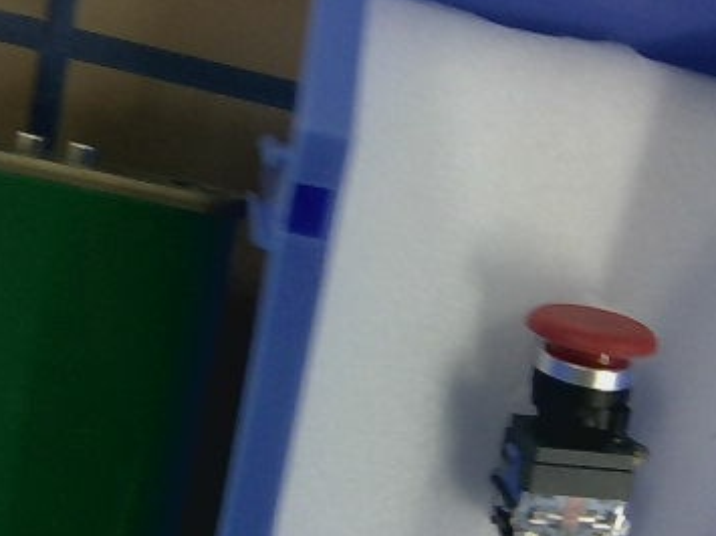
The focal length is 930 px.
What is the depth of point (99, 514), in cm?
26.9
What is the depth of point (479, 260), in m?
0.311
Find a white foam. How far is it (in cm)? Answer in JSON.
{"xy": [531, 168], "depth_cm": 30.5}
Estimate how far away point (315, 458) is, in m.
0.322
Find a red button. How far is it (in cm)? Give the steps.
Position in the image: (585, 335)
Opposite edges: (529, 326), (657, 347)
Apparent size = sqrt((657 - 529)^2 + (347 - 326)^2) = 130 px
Actual size ≈ 3.9 cm
Depth = focal length * actual size / apparent size = 930 * 3.9 / 130 = 27.9 cm
